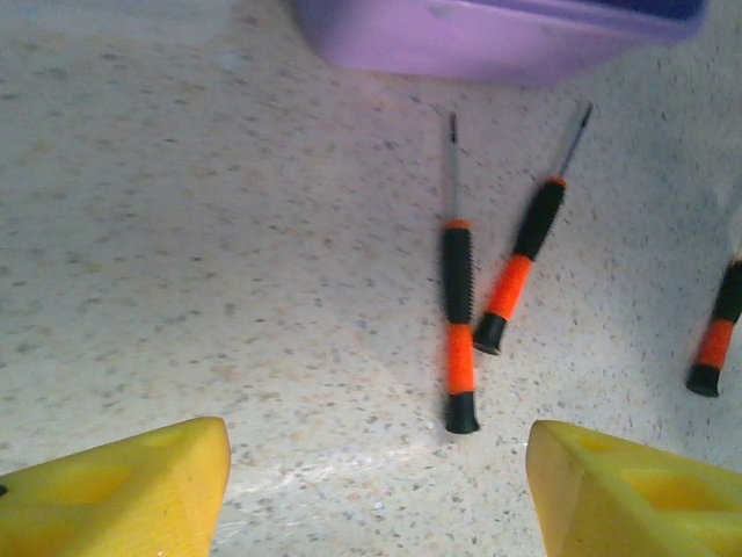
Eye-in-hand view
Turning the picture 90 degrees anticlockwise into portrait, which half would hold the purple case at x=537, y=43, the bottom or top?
Top.
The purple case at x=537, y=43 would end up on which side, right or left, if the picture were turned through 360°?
Right.
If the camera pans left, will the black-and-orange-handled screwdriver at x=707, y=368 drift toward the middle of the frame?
No.
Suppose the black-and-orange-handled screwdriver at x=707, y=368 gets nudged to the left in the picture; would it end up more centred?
Yes.
